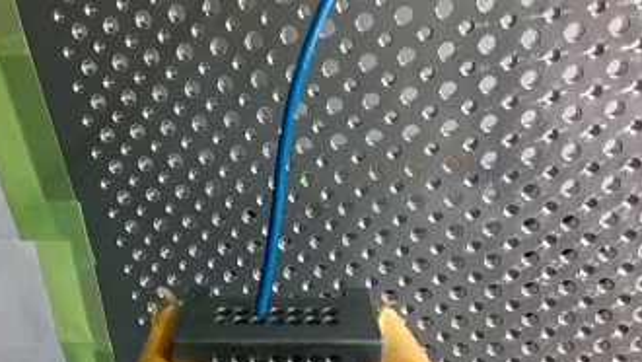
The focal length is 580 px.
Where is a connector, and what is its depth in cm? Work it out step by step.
Pixel: (277, 325)
Endpoints: (174, 338), (380, 338)
Apparent size = 380 - 174 = 206 px
Real size ≈ 4.0 cm
Distance = focal length * real size / apparent size = 580 * 4.0 / 206 = 11.3 cm
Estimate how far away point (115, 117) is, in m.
0.36
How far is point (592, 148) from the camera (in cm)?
30.8
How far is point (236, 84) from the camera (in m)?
0.33
